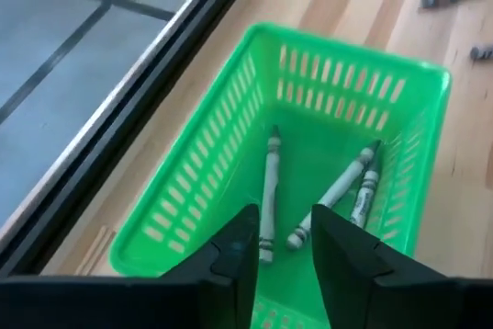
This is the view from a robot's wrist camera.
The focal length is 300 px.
Sliding the camera sideways to centre the grey-blue crayon at (486,51), which way should it move, left or right?
=> right
Which way should the wrist camera pan, right or left, to push the green bin at (345,95) out of the image soonest?
=> left
Turning the photo upside down by spinning it 180 degrees, on which side would the grey-blue crayon at (486,51) appear, right or left?
=> left
